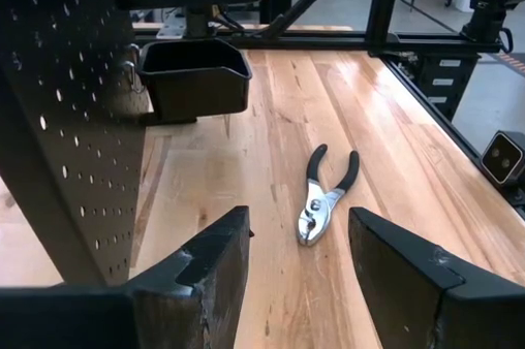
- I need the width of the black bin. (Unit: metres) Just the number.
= 0.106
